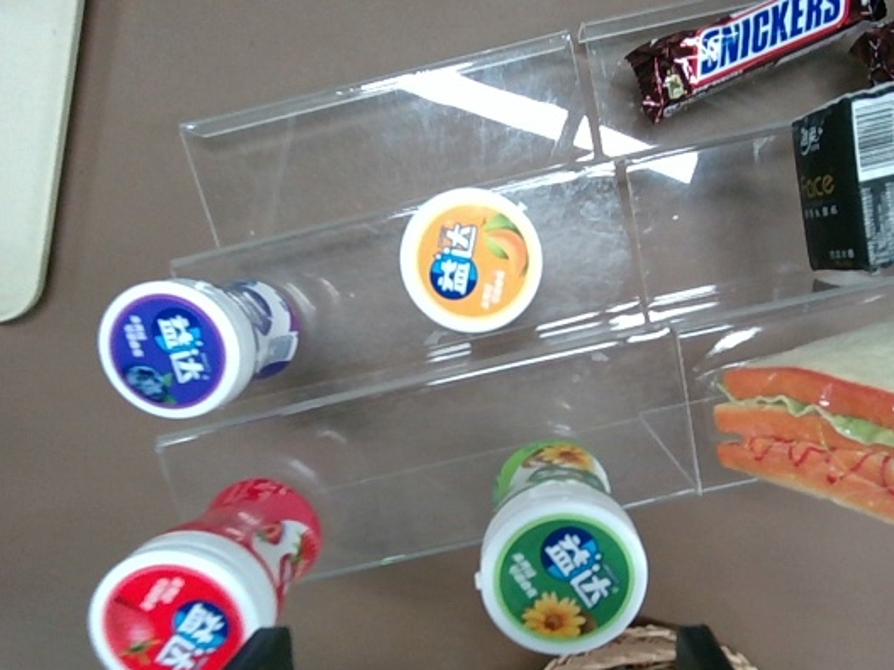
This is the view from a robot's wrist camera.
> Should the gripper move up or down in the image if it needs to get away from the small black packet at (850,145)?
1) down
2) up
1) down
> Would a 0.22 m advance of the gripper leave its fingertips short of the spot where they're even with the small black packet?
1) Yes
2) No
2) No
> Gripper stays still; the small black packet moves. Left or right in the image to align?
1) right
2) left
2) left
